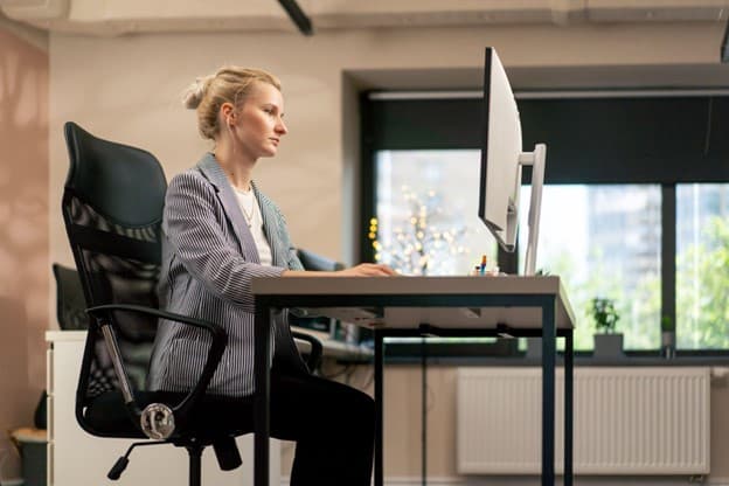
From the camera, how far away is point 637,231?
6.90 meters

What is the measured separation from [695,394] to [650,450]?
15.7 inches

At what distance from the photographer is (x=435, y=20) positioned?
6234 mm

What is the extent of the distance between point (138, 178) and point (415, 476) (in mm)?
4111

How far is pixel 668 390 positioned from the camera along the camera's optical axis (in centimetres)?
659

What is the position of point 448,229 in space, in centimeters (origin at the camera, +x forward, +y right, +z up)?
(692, 48, 8)

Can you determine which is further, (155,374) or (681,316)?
(681,316)

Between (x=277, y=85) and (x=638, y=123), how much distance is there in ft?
14.3

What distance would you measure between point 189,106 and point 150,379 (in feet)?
2.47

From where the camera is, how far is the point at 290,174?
651 cm

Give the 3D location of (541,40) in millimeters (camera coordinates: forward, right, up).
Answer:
(6410, 952, 1090)

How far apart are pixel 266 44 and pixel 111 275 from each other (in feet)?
12.8

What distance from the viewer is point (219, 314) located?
8.54 ft

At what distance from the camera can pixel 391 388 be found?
6719 mm

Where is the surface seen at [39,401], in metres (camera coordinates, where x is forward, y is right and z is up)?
(6.18, -1.69, -0.82)

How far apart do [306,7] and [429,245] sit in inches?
62.0

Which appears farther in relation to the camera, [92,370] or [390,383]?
[390,383]

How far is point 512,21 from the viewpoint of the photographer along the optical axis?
20.7ft

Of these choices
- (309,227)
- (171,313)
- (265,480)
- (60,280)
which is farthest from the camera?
(309,227)

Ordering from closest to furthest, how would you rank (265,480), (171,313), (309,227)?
(265,480) → (171,313) → (309,227)

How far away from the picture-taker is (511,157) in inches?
102

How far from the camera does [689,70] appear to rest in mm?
6488

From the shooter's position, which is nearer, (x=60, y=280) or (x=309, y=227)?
(x=60, y=280)
